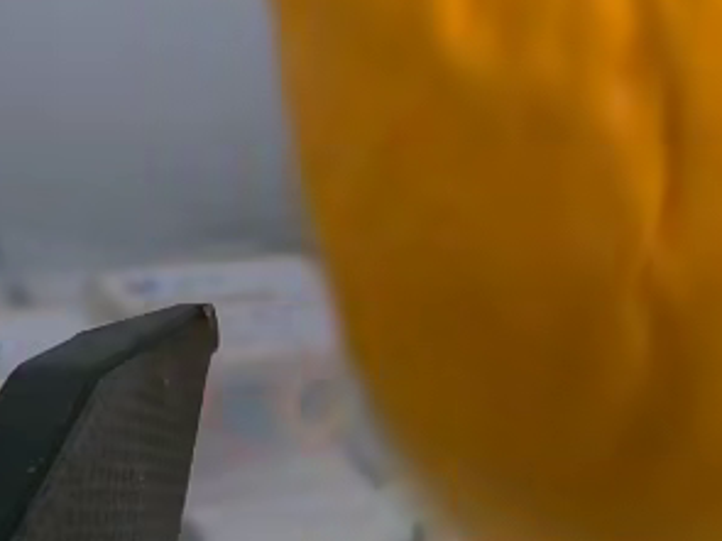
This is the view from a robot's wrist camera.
(1) State how much farther from the camera the spot at (312, 478) is than the spot at (463, 246).
Solution: 350 millimetres
(2) In the actual world, the spot at (312, 478) is how far from the spot at (696, 72)?
Solution: 370 millimetres
(3) I want to know how far the spot at (524, 152) is from the spot at (693, 476).
Solution: 25 millimetres
